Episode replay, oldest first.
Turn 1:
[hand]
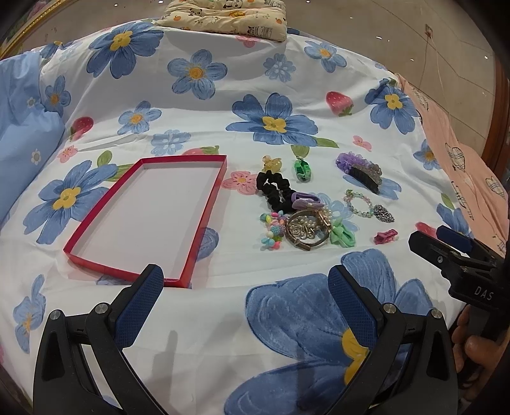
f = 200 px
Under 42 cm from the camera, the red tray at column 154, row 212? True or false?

true

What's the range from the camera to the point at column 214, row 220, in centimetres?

Roughly 28.7 cm.

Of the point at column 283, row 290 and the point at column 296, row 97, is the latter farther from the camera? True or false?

true

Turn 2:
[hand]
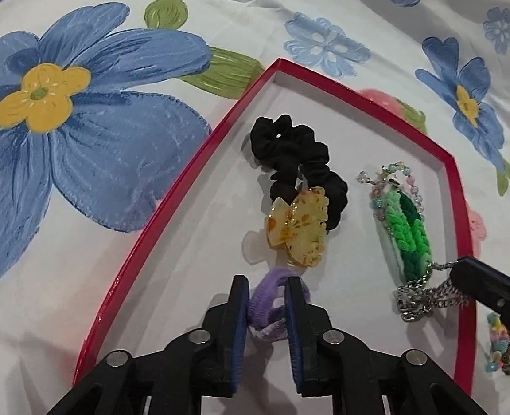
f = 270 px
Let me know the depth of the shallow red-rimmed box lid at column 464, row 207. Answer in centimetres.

Roughly 19.3 cm.

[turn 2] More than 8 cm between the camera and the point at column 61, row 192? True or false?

true

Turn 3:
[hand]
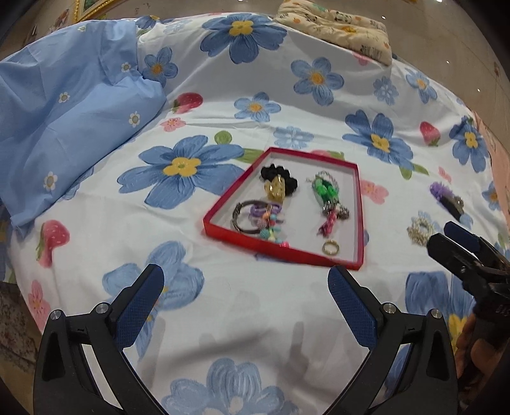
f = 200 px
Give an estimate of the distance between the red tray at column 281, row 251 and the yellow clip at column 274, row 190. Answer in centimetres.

12.2 cm or so.

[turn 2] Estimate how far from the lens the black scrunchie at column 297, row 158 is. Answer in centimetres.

The black scrunchie at column 297, row 158 sits about 17.6 cm away.

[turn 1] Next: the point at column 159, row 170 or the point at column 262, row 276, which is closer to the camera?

The point at column 262, row 276 is in front.

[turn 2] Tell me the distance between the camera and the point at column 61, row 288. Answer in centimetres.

10.2 cm or so.

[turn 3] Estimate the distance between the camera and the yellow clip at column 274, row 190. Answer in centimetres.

31.6 cm.

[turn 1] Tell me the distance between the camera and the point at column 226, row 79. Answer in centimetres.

The camera is 51.2 cm from the point at column 226, row 79.

